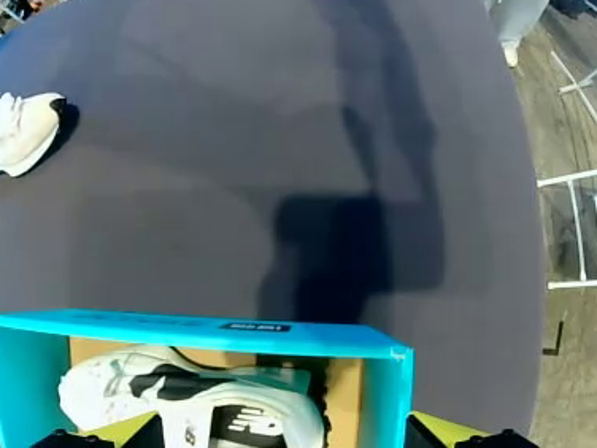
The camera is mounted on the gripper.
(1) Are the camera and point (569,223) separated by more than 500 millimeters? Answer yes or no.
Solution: yes
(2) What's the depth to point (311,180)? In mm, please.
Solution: The camera is 367 millimeters from point (311,180).
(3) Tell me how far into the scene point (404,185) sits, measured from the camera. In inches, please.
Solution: That's 14.3 inches.
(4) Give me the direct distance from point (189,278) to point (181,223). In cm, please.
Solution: I'd say 6.3 centimeters.
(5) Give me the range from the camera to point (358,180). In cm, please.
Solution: Its depth is about 36.6 centimeters.
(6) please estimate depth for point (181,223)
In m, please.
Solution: It's about 0.361 meters away.
